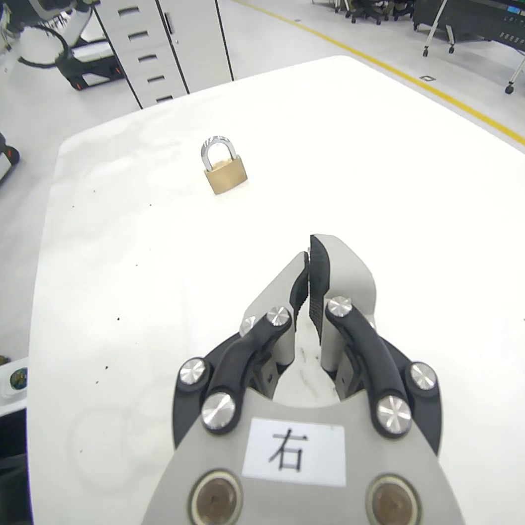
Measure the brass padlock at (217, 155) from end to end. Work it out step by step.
True size ≈ 6.0 cm
Endpoints: (210, 138), (232, 187)
Size in pixels = sqrt((232 - 210)^2 + (187 - 138)^2) = 54 px
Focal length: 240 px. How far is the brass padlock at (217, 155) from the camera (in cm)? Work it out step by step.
Depth = focal length * true size / size in pixels = 240 * 6.0 / 54 = 26.7 cm
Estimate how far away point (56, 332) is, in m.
0.20
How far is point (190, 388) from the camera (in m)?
0.07
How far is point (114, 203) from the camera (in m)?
0.30
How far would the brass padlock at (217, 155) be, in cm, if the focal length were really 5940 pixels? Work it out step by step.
Depth = focal length * true size / size in pixels = 5940 * 6.0 / 54 = 660.0 cm
